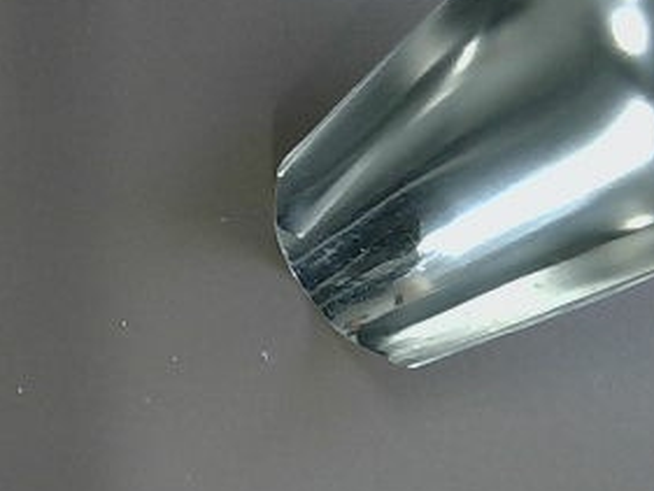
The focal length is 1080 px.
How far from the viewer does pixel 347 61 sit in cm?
32.6

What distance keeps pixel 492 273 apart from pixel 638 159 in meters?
0.05

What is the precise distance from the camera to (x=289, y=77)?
0.32m

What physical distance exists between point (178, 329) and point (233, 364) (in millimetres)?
20

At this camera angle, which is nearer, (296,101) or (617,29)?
(617,29)

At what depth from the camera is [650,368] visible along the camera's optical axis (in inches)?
13.10

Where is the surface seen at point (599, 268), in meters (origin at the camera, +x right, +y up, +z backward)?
(0.076, -0.007, -0.310)

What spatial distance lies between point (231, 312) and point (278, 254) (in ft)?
0.07

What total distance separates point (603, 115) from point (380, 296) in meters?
0.08

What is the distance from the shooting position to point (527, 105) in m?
0.30

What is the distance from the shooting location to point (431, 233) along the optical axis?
31.0cm

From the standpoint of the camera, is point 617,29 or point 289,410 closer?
point 617,29

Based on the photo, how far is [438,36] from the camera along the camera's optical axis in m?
0.30

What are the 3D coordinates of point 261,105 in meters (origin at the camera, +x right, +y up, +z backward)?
(-0.020, 0.042, -0.324)

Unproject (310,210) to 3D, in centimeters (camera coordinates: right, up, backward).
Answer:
(-0.5, 1.0, -31.6)

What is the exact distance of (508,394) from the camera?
1.081ft

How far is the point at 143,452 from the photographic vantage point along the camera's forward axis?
1.054 feet

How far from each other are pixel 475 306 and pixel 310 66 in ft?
0.28

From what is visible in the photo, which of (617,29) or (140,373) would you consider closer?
(617,29)

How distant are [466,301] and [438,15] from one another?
0.264ft

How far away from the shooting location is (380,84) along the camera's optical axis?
1.002 feet
